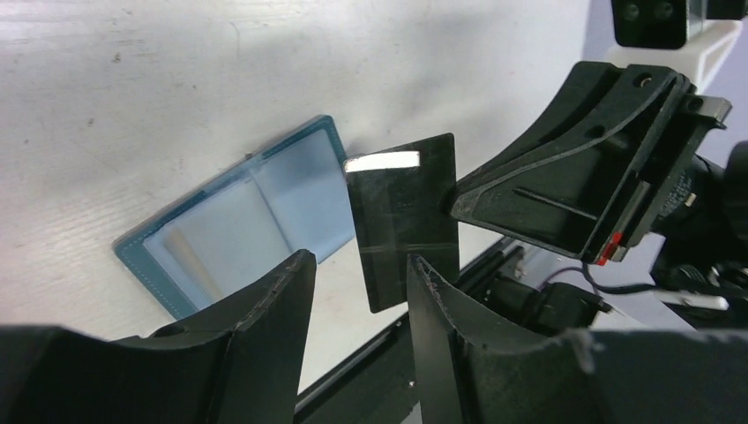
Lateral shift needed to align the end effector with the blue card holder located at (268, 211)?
left: 6.7 cm
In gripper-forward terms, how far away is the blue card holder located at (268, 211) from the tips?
~8.7 cm
